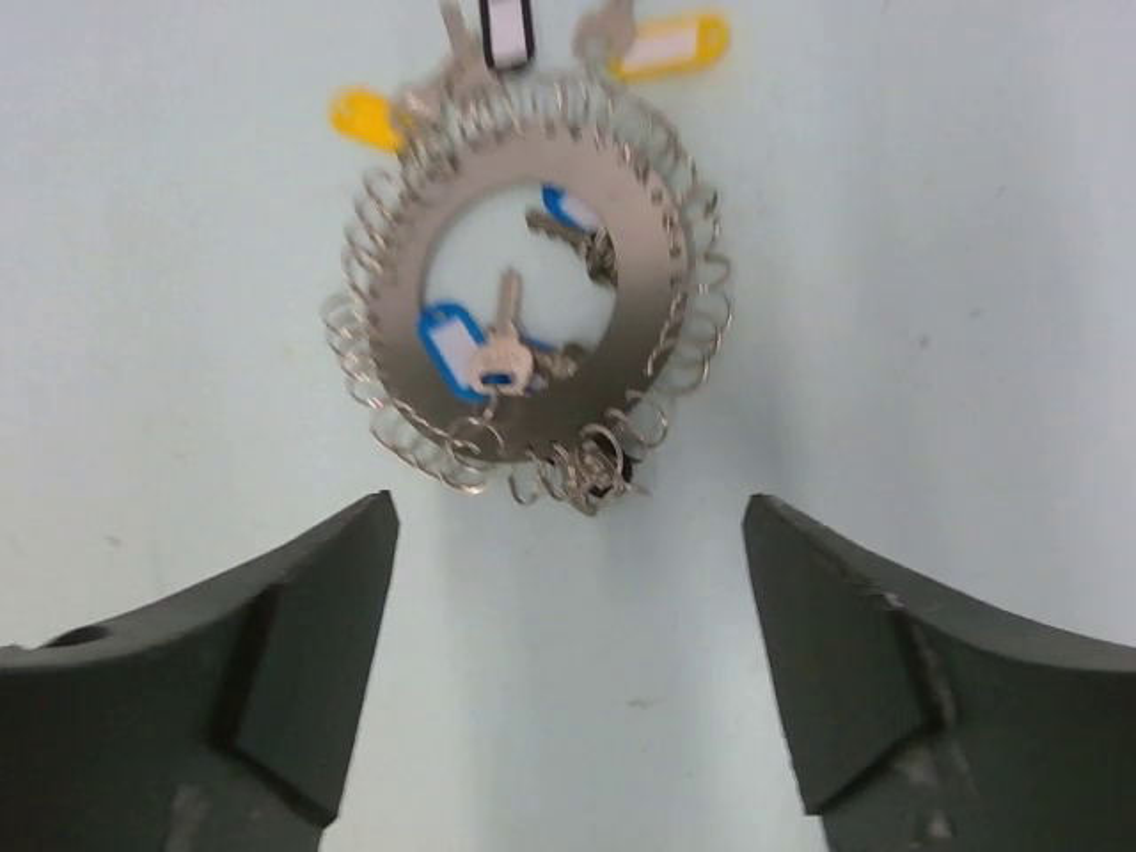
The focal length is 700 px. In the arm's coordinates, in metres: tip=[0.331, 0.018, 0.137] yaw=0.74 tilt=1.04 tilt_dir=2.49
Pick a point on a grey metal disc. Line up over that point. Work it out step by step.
Grey metal disc: at (632, 203)
Where the gripper would land: (670, 511)
Offset right in the picture: about -0.011 m
Offset up in the picture: about 0.123 m
Picture right, in the arm's axes = (cos(yaw), sin(yaw)) = (cos(0.74), sin(0.74)) = (0.738, 0.674)
Picture up, in the arm's axes = (-sin(yaw), cos(yaw)) = (-0.674, 0.738)
Move = offset right * picture right + offset up * picture up = -0.011 * (0.738, 0.674) + 0.123 * (-0.674, 0.738) = (-0.091, 0.083) m
Goal = tip + move = (0.331, 0.018) + (-0.091, 0.083) = (0.240, 0.101) m
Distance to move = sqrt((-0.091)^2 + 0.083^2) = 0.123 m
Lined up to begin with (within 0.02 m)? 0.123 >= 0.02, so no
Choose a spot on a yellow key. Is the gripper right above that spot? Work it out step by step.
Yellow key: at (687, 43)
Where the gripper would land: (670, 511)
Offset right in the picture: about 0.014 m
Offset up in the picture: about 0.185 m
Picture right, in the arm's axes = (cos(yaw), sin(yaw)) = (cos(0.74), sin(0.74)) = (0.738, 0.674)
Picture up, in the arm's axes = (-sin(yaw), cos(yaw)) = (-0.674, 0.738)
Move = offset right * picture right + offset up * picture up = 0.014 * (0.738, 0.674) + 0.185 * (-0.674, 0.738) = (-0.114, 0.146) m
Goal = tip + move = (0.331, 0.018) + (-0.114, 0.146) = (0.217, 0.164) m
Distance to move = sqrt((-0.114)^2 + 0.146^2) = 0.185 m
Lined up (within 0.02 m)? 0.185 >= 0.02, so no
